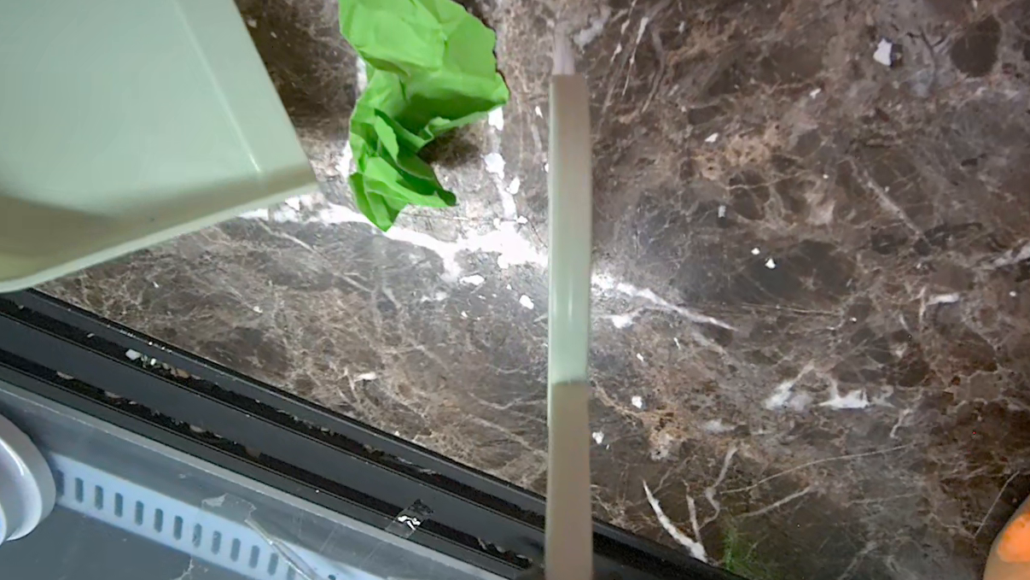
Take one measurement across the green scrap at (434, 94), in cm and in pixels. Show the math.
Physical size ≈ 5.3 cm
Opposite edges: (357, 100), (507, 89)
Size in pixels = sqrt((507 - 357)^2 + (100 - 89)^2) = 150 px
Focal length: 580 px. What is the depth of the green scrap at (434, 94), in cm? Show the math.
Depth = focal length * physical size / size in pixels = 580 * 5.3 / 150 = 20.5 cm
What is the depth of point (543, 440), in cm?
27.5
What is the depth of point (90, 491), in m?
0.314
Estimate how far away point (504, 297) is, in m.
0.248
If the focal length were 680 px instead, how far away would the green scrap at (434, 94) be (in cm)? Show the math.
Depth = focal length * physical size / size in pixels = 680 * 5.3 / 150 = 24.0 cm
